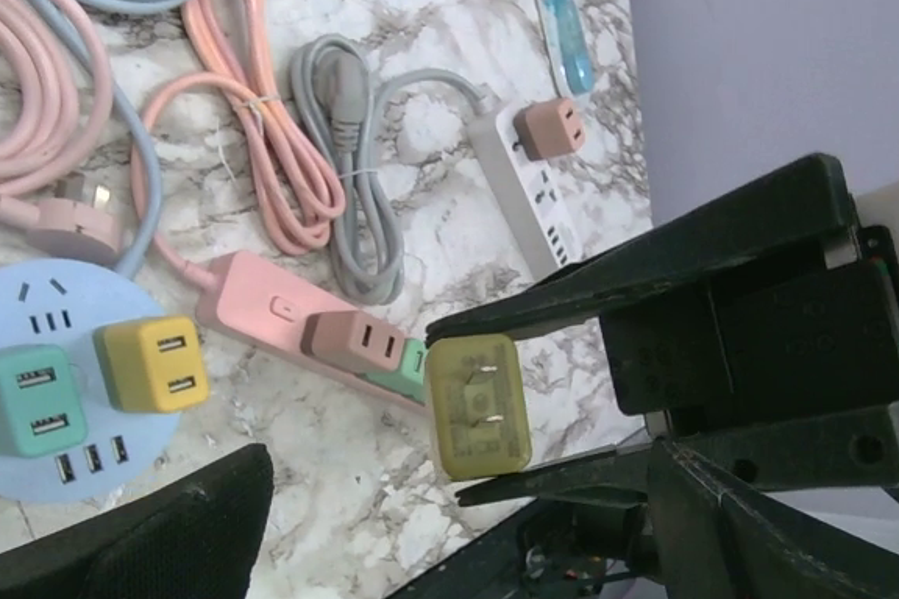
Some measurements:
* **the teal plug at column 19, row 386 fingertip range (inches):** 7.5
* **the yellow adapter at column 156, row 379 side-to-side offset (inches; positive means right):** -5.2
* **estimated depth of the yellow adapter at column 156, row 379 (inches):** 11.1
